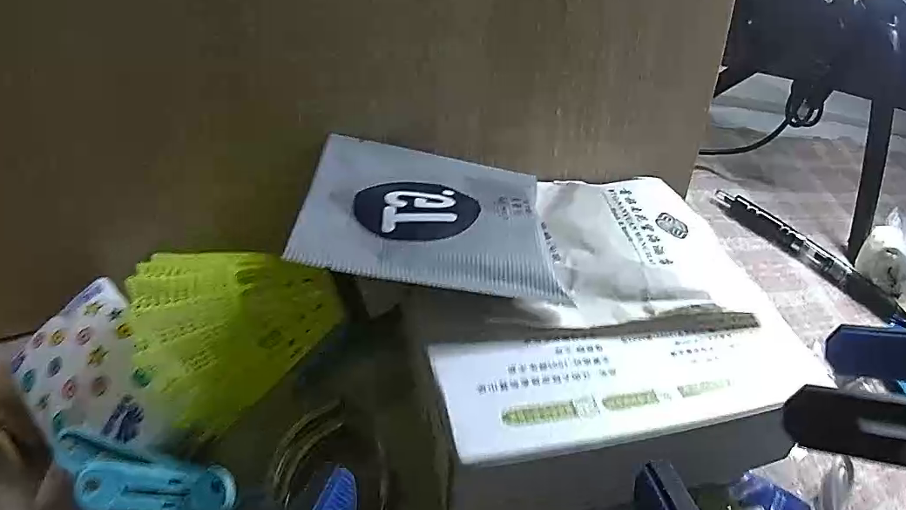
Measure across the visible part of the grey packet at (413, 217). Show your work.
Real span: about 7.2 cm
Edge pixels: (307, 196), (543, 244)
Span in pixels = sqrt((543 - 307)^2 + (244 - 196)^2) = 241 px
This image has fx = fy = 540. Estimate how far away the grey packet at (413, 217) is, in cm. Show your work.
Distance from the camera = focal length * real span / span in pixels = 540 * 7.2 / 241 = 16.1 cm
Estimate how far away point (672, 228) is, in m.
0.184
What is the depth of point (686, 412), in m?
0.133
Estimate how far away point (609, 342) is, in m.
0.145
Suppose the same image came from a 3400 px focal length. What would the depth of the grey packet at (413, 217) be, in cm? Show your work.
Distance from the camera = focal length * real span / span in pixels = 3400 * 7.2 / 241 = 101.6 cm
